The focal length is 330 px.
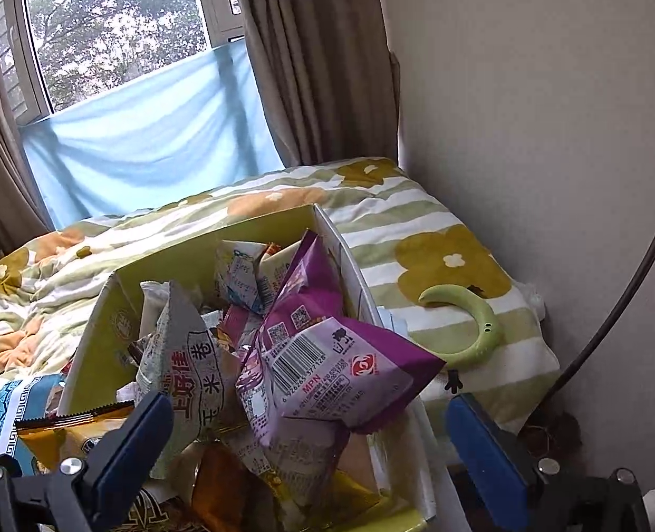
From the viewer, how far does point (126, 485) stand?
0.06 m

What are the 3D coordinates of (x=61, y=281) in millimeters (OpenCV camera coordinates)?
(-895, 22, 827)

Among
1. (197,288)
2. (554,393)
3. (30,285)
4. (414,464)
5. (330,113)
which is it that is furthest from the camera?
(330,113)

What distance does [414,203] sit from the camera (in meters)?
0.88

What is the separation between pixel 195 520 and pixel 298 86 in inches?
52.24

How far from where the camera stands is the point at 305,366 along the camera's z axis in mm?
138

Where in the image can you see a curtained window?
[113, 23]

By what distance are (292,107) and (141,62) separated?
2.418ft

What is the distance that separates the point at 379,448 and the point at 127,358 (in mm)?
258

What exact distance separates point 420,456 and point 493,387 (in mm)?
434

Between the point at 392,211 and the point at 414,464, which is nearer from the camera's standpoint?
the point at 414,464

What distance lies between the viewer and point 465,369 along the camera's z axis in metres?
0.48

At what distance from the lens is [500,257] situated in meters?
0.83

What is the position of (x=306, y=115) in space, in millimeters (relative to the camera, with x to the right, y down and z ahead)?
(-79, -618, 1221)

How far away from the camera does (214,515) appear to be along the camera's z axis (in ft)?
0.52

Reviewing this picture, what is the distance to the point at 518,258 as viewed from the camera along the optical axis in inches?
29.65

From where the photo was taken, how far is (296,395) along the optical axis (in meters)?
0.13

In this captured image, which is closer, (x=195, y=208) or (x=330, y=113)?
(x=195, y=208)

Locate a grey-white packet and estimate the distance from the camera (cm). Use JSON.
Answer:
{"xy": [186, 366], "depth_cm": 16.4}

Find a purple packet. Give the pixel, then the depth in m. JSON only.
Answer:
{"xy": [329, 366], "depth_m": 0.133}
